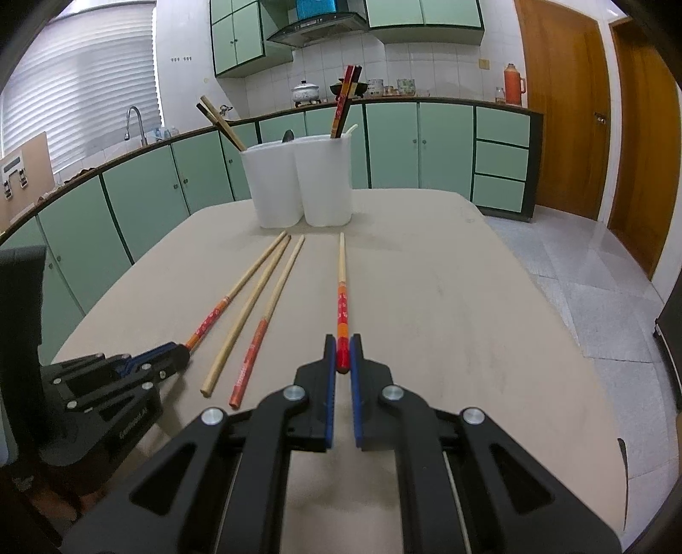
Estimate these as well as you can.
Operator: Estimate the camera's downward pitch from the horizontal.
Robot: 35 deg.
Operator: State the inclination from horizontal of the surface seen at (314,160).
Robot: 84 deg.
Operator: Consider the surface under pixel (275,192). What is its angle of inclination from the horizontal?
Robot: 85 deg.
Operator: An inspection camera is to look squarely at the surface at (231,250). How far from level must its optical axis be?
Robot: 90 deg.
